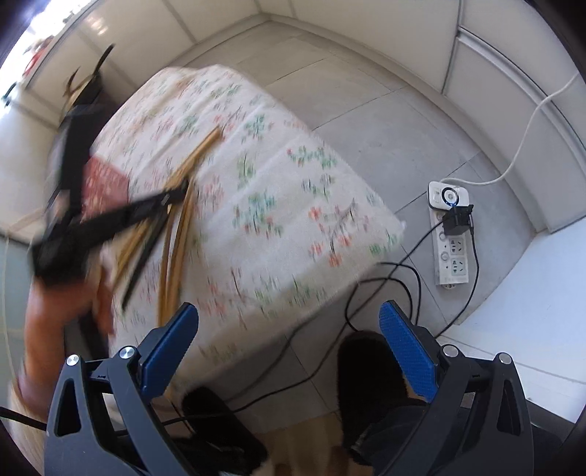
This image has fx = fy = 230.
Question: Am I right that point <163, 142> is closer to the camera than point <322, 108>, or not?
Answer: yes

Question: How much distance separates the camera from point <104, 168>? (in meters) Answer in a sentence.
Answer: I'd say 0.243 m.

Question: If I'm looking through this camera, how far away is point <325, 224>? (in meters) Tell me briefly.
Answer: Approximately 0.192 m.

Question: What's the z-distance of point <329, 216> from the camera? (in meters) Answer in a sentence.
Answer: It's about 0.193 m away.

